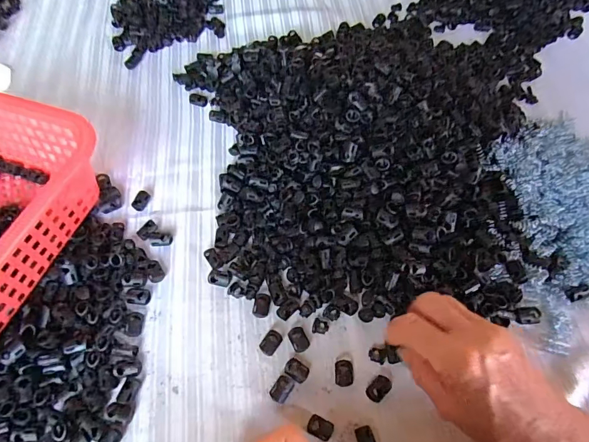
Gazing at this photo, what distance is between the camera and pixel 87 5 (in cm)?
57.4

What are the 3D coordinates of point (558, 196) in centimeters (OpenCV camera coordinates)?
(24.0, -2.2, 37.0)

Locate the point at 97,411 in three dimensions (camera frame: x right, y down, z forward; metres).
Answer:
(-0.155, 0.150, 0.320)

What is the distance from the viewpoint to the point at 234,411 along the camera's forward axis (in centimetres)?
32.5

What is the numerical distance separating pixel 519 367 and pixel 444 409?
5.5cm

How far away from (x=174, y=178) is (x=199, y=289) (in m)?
0.13

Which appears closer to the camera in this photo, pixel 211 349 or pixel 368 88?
pixel 211 349

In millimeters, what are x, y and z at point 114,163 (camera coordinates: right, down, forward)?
(-196, -63, 445)

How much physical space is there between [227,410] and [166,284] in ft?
0.41

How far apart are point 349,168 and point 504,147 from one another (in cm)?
15.8

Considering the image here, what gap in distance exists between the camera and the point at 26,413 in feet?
1.02

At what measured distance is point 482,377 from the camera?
0.25 meters

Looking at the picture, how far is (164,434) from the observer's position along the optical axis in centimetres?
31.7

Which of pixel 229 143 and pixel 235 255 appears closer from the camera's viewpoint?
pixel 235 255

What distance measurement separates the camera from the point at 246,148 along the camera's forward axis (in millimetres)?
418

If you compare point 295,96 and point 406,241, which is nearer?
point 406,241

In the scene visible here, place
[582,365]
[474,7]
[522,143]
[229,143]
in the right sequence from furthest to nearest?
1. [474,7]
2. [229,143]
3. [522,143]
4. [582,365]

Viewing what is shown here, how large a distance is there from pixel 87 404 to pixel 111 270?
11.1cm

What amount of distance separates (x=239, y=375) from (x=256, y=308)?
5.6 centimetres

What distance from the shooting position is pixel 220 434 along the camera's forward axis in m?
0.32

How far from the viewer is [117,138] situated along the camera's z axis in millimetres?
461

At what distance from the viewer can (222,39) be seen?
53.8cm

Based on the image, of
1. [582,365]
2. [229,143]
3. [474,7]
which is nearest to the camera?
[582,365]
